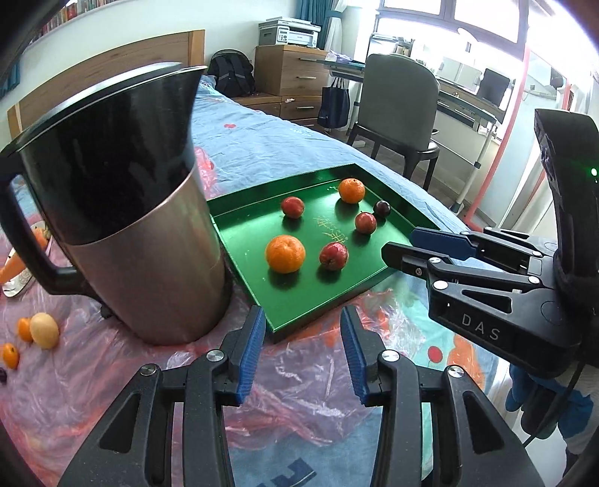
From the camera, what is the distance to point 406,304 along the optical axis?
0.859ft

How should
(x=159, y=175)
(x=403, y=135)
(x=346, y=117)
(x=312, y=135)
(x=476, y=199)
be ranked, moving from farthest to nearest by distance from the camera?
(x=346, y=117), (x=476, y=199), (x=403, y=135), (x=312, y=135), (x=159, y=175)

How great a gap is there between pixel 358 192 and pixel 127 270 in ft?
1.107

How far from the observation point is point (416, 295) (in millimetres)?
271

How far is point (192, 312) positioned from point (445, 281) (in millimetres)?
200

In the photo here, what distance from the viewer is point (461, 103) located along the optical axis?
2.173 feet

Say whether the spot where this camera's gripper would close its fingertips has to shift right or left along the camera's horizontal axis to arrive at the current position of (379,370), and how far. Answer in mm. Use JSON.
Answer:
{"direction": "right", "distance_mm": 29}

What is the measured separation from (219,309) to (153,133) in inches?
7.24

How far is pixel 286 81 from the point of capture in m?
1.334

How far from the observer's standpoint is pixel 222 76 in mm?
1175

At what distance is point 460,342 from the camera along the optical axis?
225 millimetres

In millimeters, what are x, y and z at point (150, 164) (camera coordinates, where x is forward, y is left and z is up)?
(99, 82, 48)

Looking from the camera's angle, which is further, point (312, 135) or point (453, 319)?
point (312, 135)

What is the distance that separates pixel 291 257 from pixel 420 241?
0.453 feet

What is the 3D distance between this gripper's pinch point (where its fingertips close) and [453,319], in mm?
83

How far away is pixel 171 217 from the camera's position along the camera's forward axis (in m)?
0.129

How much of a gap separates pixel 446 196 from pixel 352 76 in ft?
3.644

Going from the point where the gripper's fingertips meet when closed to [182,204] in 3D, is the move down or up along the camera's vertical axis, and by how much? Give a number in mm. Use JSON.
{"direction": "up", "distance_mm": 67}

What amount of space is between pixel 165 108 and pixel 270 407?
231mm

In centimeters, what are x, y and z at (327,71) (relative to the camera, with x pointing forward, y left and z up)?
(143.9, -21.7, 147.8)

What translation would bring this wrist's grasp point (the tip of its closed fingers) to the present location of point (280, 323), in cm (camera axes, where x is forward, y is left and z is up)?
(10.4, 2.1, -4.0)

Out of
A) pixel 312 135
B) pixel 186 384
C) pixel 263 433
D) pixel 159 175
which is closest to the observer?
pixel 186 384

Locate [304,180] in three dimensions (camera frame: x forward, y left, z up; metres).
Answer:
(0.389, -0.008, 0.127)

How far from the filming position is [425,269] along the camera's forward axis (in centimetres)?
11.9

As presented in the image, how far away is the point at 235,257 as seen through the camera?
28.6 centimetres

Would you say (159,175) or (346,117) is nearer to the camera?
(159,175)

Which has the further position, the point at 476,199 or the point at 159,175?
the point at 476,199
